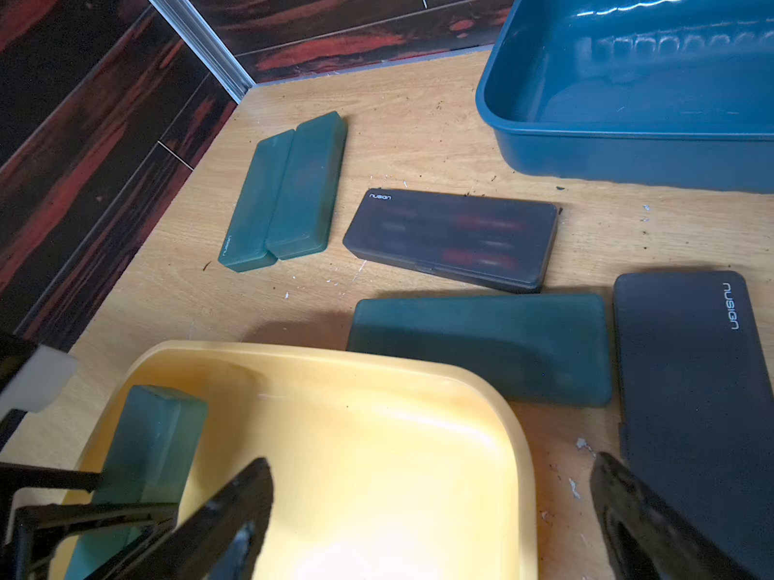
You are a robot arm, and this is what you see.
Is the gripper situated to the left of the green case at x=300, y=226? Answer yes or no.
No
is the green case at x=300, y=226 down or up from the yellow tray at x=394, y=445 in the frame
Up
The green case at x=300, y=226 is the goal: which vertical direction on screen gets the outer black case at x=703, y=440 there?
Up
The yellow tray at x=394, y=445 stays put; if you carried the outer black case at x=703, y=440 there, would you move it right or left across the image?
Left
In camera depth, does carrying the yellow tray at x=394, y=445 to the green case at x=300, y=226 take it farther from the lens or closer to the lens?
Farther
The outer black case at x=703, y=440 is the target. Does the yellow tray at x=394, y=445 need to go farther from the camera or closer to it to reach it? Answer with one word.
Closer
